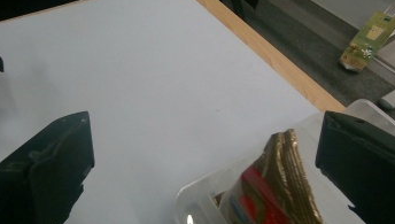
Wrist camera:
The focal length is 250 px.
Point (370,45) lies at roughly 126 cm from the camera.
Of the two, point (91,184) and point (354,38), the one nearest the camera is point (91,184).
As for point (334,0) and point (272,113), the farther away is point (334,0).
The camera sees point (146,2) at a depth of 50 cm.
Measured from the camera, point (207,108) is 36 cm away.
